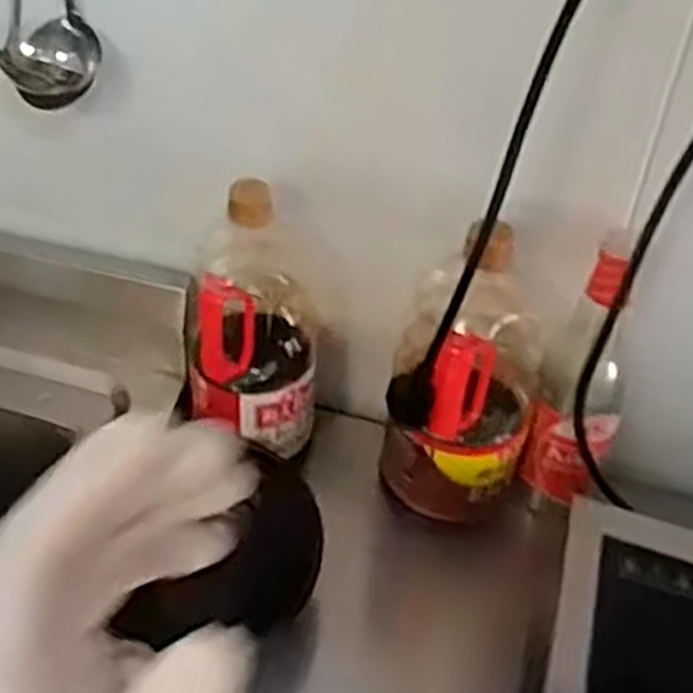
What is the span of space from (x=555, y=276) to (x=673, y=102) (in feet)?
0.526

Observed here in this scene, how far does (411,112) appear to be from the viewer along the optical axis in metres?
0.844

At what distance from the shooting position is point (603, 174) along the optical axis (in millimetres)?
687

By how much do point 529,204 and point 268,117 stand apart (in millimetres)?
249

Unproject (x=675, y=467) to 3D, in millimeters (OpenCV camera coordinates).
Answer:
(275, 95, 870)

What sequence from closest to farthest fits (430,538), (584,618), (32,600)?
1. (32,600)
2. (584,618)
3. (430,538)

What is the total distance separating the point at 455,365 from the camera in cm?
72.6

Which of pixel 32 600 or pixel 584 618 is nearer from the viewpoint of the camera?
pixel 32 600

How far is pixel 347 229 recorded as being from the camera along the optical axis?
85.7 centimetres

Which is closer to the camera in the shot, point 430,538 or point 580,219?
point 580,219

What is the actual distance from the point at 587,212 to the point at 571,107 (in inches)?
3.53

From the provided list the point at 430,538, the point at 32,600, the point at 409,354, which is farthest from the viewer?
the point at 430,538

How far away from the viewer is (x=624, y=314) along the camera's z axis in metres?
0.730

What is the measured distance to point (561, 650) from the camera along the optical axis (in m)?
0.688

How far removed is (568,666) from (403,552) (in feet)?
0.743

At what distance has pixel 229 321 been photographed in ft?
2.592

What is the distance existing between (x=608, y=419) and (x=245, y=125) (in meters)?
0.387

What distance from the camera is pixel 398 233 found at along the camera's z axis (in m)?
0.865

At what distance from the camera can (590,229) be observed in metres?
0.718

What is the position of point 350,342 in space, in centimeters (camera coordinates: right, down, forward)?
(0.1, -0.8, 89.8)

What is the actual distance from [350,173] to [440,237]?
103 mm

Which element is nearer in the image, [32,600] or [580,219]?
[32,600]

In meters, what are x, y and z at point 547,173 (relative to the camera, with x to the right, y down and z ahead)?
(0.145, -0.131, 0.693)
